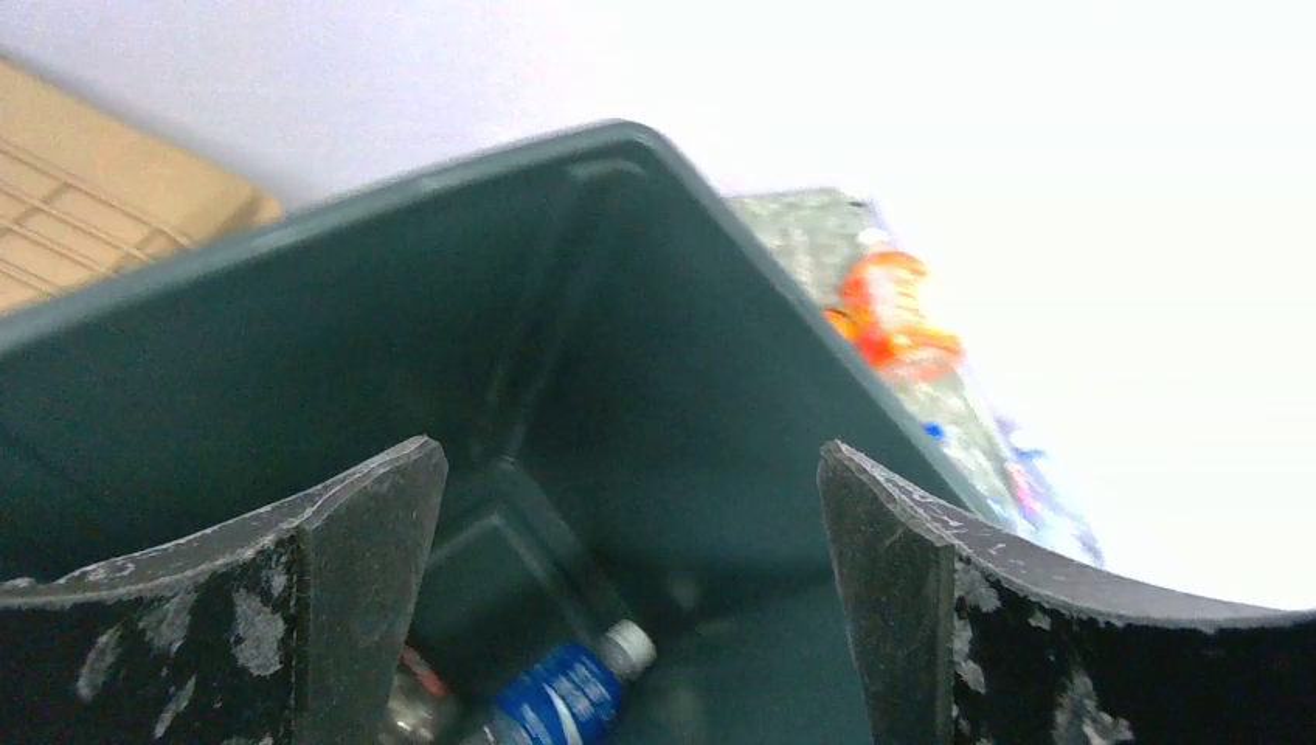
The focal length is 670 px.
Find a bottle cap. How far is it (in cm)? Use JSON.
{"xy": [623, 635], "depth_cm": 51.9}
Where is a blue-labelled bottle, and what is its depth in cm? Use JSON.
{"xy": [554, 710], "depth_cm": 42.6}
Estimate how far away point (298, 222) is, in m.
0.228
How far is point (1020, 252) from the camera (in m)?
0.787
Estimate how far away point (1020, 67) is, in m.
0.745
